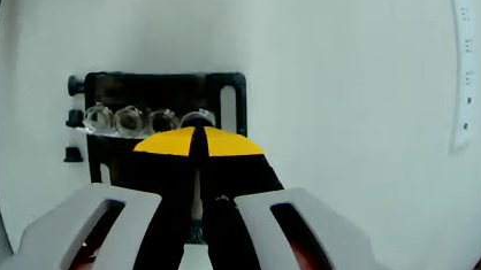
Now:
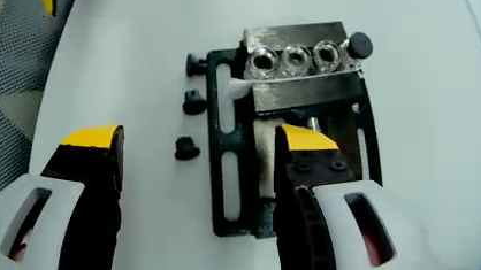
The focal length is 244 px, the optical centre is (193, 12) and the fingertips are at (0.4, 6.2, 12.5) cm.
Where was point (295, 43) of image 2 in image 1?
[137, 101]
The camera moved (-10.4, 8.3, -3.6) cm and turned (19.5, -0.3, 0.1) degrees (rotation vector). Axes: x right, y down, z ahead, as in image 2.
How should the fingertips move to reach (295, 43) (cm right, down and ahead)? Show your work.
In image 1: (137, 101)
Lens distortion: small
With the camera's turn undone = (137, 101) rotated by (-19.5, 0.3, -0.1) degrees = (127, 213)
Shift in y = 213 - 43 = 170 px
Pixels from centre = 213 - 12 = 201 px
Depth = (focal length * move down - pixels from centre * move ahead) / shift = (244 * 8.3 - 201 * (-3.6)) / 170 = (2025.2 - (-723.6)) / 170 = 2748.8 / 170 = 16.2 cm
Right of the camera: about 7.2 cm
Down from the camera: about 2.2 cm
From the fingertips = (right, down, depth) - fingertips = (7.2, 2.2, 16.2) - (0.4, 6.2, 12.5) = (6.8, -4.0, 3.7) cm
If I closed now, would that point be between the fingertips? no
